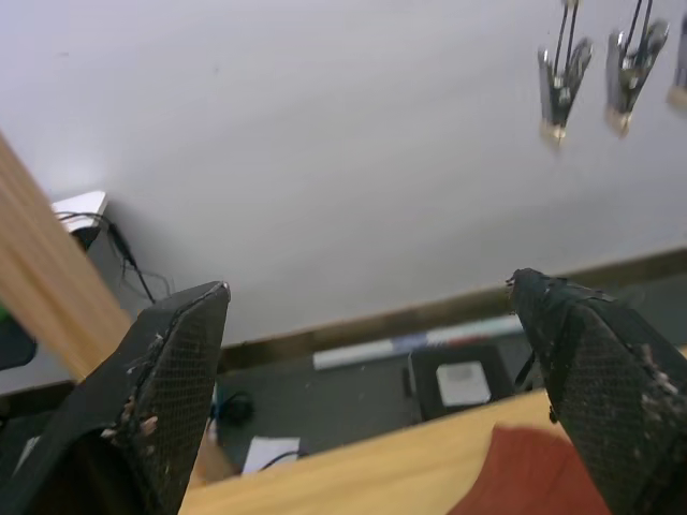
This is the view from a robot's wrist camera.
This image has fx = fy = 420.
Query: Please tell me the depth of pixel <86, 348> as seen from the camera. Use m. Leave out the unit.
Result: 0.294
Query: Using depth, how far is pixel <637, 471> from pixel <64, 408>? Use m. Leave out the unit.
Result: 0.086
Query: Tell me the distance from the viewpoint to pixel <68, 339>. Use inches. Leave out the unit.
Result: 11.2
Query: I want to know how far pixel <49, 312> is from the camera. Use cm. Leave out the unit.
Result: 27.5
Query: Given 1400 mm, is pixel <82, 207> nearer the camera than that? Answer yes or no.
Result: yes
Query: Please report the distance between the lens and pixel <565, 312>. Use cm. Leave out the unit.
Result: 8.1
